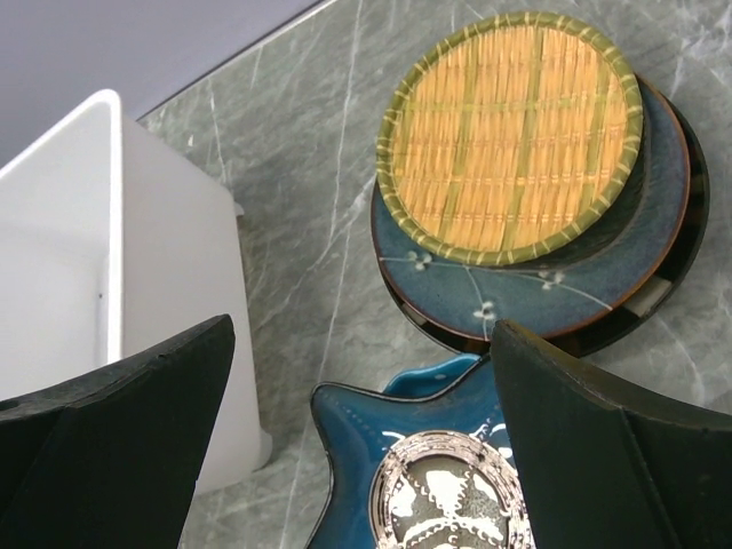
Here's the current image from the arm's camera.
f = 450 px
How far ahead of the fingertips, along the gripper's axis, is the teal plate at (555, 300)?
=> The teal plate at (555, 300) is 9.0 cm ahead.
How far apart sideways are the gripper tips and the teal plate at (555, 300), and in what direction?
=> 12.0 cm right.
